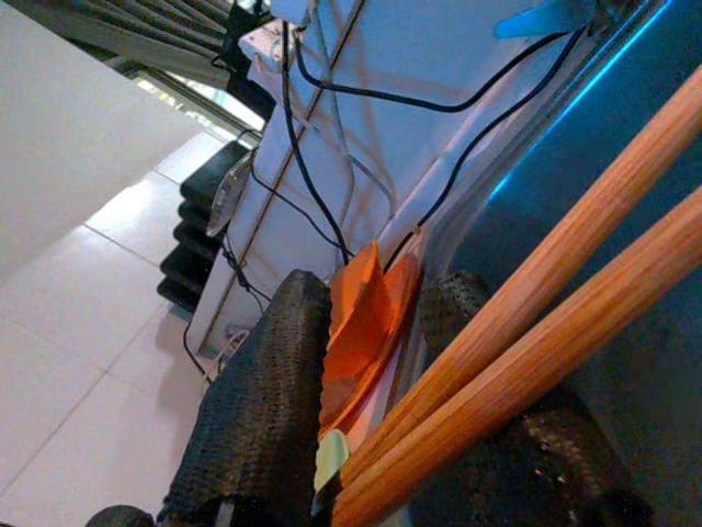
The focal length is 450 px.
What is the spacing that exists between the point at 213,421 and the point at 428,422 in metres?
0.032

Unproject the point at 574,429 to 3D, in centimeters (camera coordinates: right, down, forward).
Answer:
(3.1, 2.4, 6.0)

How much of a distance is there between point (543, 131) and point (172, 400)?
839 mm

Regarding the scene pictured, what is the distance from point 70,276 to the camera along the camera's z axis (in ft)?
3.107

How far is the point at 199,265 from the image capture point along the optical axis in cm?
86.9

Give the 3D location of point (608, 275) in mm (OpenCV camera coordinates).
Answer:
(38, 3, 64)

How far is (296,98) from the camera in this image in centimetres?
49.9

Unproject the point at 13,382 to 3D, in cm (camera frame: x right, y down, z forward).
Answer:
(-61.8, 22.8, 79.1)

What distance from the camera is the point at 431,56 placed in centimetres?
45.4

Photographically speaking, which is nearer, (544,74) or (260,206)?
(544,74)

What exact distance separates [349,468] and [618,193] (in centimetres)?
6.6

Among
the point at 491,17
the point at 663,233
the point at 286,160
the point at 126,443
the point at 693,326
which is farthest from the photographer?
the point at 126,443

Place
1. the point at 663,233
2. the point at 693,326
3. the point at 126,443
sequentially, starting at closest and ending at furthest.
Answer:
the point at 663,233
the point at 693,326
the point at 126,443

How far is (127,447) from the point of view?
0.808 meters

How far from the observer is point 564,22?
0.336m

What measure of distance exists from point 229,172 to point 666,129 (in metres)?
0.543

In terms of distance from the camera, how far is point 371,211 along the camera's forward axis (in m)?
0.604

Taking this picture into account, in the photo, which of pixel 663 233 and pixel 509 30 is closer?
pixel 663 233

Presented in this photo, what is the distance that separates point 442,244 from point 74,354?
2.584 feet

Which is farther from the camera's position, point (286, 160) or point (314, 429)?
point (286, 160)

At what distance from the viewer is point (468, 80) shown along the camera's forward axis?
45.8cm

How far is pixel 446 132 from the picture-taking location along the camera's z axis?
50.3cm

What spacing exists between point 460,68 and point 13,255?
97.3cm
